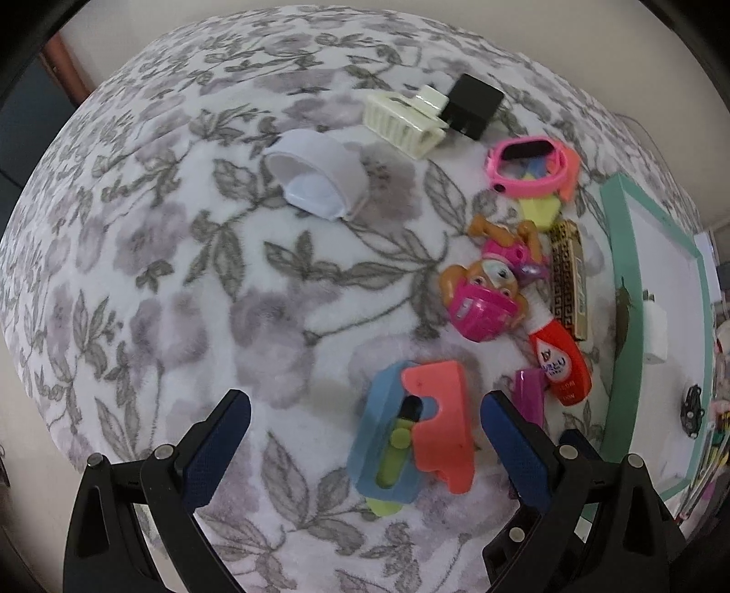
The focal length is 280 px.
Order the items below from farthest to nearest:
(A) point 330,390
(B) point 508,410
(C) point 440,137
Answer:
1. (C) point 440,137
2. (A) point 330,390
3. (B) point 508,410

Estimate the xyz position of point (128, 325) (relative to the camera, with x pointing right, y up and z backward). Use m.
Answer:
(-0.156, -0.007, -0.138)

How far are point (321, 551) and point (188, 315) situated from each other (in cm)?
15.8

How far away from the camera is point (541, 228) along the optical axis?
15.4 cm

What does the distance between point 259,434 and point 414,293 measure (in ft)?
0.369

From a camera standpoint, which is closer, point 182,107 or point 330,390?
point 330,390

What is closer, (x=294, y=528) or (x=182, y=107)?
(x=294, y=528)

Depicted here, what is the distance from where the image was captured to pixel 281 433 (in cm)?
13.2

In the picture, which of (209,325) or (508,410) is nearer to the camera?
(508,410)

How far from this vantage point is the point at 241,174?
6.31 inches

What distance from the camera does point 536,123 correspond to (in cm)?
18.6

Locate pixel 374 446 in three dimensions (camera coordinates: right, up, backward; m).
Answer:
(0.005, -0.060, -0.117)

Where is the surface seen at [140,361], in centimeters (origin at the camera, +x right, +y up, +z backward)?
(-14.1, -3.0, -13.4)

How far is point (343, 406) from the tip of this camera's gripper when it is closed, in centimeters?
1.7

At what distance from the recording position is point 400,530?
12.3 centimetres

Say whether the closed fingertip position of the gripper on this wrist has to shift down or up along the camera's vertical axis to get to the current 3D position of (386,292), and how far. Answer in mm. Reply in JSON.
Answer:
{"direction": "up", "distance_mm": 46}

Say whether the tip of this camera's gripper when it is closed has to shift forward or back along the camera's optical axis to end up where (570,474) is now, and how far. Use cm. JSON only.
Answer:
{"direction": "back", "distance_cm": 7.7}

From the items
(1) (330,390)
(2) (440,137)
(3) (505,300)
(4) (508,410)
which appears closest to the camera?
(4) (508,410)

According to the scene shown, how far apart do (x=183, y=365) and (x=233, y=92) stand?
240 millimetres

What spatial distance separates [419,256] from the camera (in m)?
0.153

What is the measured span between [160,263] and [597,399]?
31.3 cm

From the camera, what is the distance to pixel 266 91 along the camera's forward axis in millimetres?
178

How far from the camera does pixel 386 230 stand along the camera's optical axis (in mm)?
156

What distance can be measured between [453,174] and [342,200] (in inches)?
3.44

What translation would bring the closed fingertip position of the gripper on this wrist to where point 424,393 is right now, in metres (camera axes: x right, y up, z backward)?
(0.027, -0.001, 0.010)

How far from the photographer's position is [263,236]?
0.499ft

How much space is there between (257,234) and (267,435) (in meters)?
0.113
